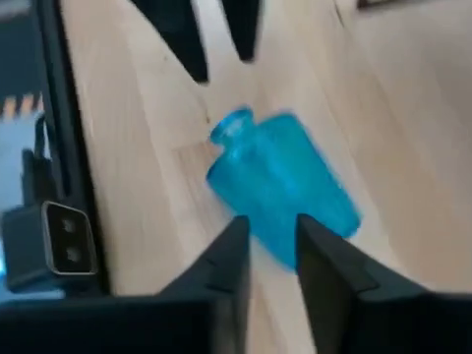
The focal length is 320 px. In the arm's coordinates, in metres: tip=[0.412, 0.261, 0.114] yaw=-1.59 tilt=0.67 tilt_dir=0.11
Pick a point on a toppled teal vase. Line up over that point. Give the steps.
Toppled teal vase: pixel (271, 180)
Spot straight below the gripper: (277, 247)
Offset right in the picture ≈ -0.003 m
Offset up in the picture ≈ 0.035 m
Picture right, in the arm's axes = (cos(yaw), sin(yaw)) = (cos(-1.59), sin(-1.59)) = (-0.019, -1.000)
Picture up, in the arm's axes = (-sin(yaw), cos(yaw)) = (1.000, -0.019)
Move = offset right × picture right + offset up × picture up = -0.003 × (-0.019, -1.000) + 0.035 × (1.000, -0.019) = (0.035, 0.002) m
New position = tip + move = (0.412, 0.261) + (0.035, 0.002) = (0.447, 0.263) m
Distance to move = √(0.035² + 0.002²) = 0.035 m
Lined up before the move (within 0.02 m)? 0.035 ≥ 0.02, so no
